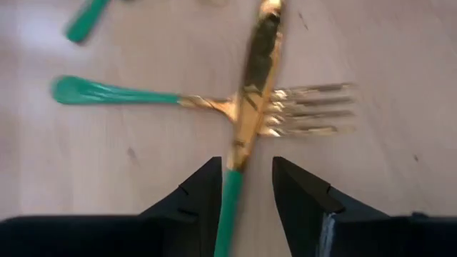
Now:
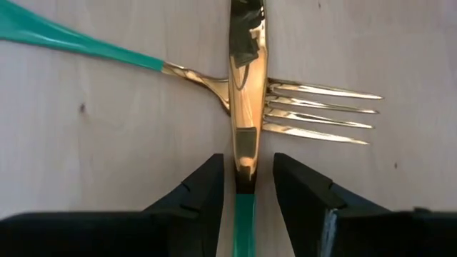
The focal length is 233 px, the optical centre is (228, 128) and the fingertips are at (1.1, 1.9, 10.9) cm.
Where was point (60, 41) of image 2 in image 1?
[107, 98]
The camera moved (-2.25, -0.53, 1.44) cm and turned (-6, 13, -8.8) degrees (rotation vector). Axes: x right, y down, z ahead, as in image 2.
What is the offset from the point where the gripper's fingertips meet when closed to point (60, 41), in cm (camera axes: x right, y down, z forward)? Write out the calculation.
In image 1: (107, 98)
Lens distortion: small, but the point shifts too little to triangulate reliably
Depth ~ 11.8 cm
Right of the camera = (x - centre x) * depth / focal length = (60 - 228) * 11.8 / 233 = -8.5 cm
Down from the camera = (y - centre y) * depth / focal length = (41 - 128) * 11.8 / 233 = -4.4 cm
Offset = (right, down, depth) - fingertips = (-8.5, -4.4, 11.8) - (1.1, 1.9, 10.9) = (-9.6, -6.3, 0.9) cm
If I closed now, would that point be between the fingertips? no
